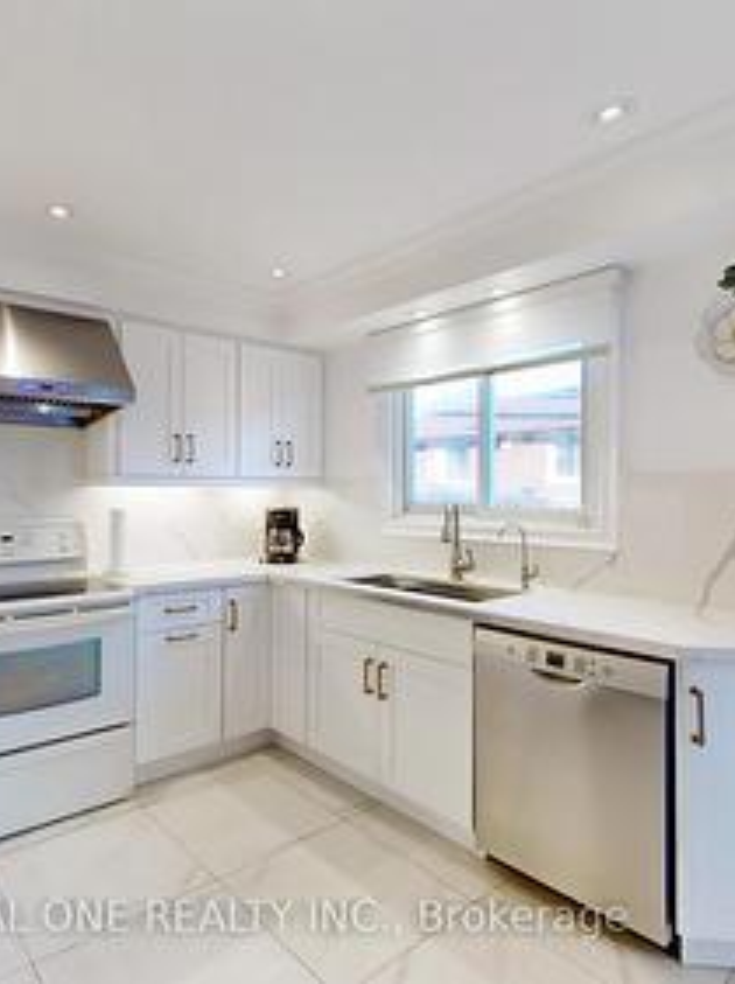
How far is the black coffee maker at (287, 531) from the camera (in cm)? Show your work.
Edges: (284, 506), (284, 564)
Physical size ~ 33.5 cm
Apparent size = 564 - 506 = 58 px
Focal length ~ 640 px
Depth = focal length * physical size / apparent size = 640 * 33.5 / 58 = 369.7 cm
